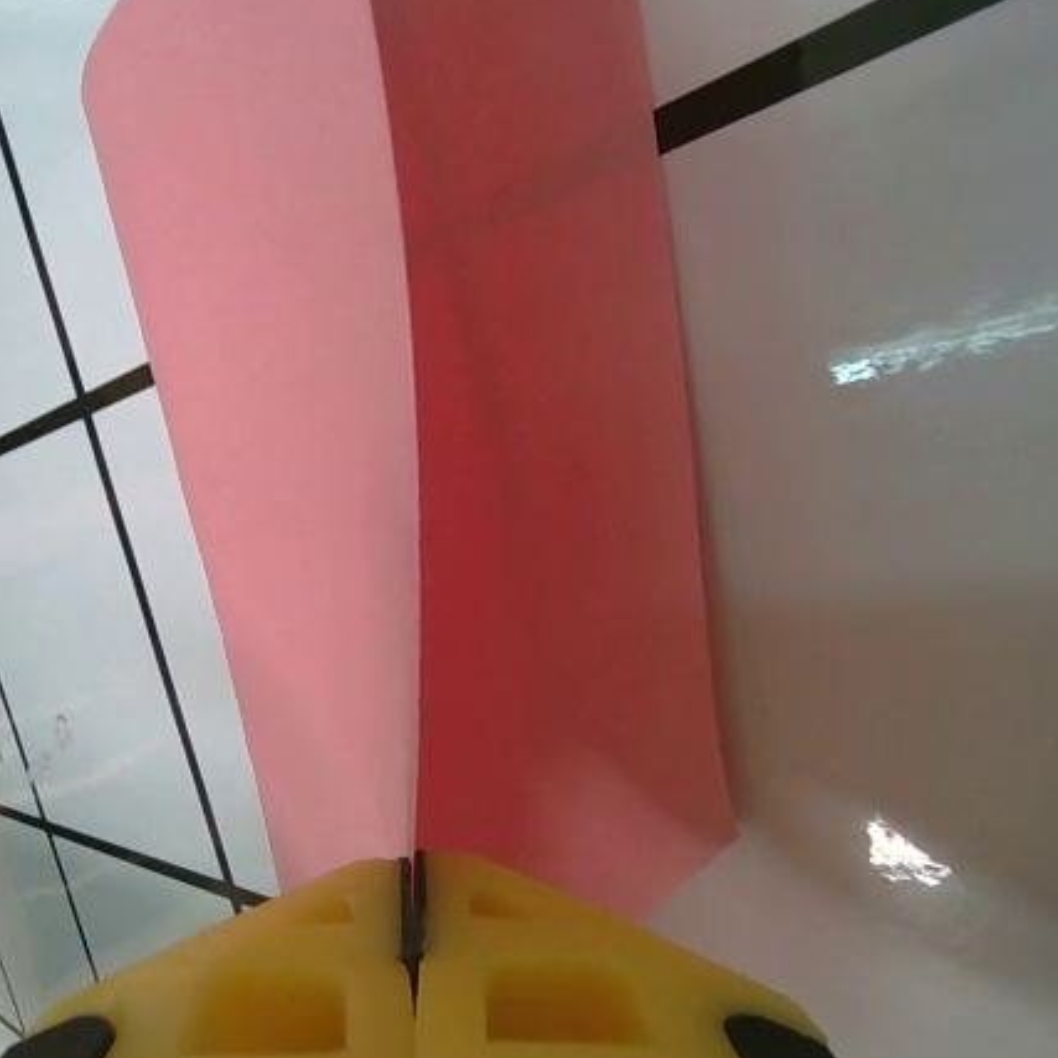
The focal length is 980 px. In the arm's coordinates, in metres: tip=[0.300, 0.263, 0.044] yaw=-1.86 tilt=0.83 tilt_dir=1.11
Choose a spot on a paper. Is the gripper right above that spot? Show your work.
Paper: pixel (543, 442)
Spot straight below the gripper: (572, 809)
Offset right in the picture ≈ -0.006 m
Offset up in the picture ≈ 0.040 m
Picture right, in the arm's axes = (cos(yaw), sin(yaw)) = (cos(-1.86), sin(-1.86)) = (-0.285, -0.958)
Picture up, in the arm's axes = (-sin(yaw), cos(yaw)) = (0.958, -0.285)
Move = offset right × picture right + offset up × picture up = -0.006 × (-0.285, -0.958) + 0.040 × (0.958, -0.285) = (0.040, -0.006) m
Target = tip + move = (0.300, 0.263) + (0.040, -0.006) = (0.340, 0.257) m
Distance to move = √(0.040² + (-0.006)²) = 0.040 m
Lined up (within 0.02 m)? 0.040 ≥ 0.02, so no
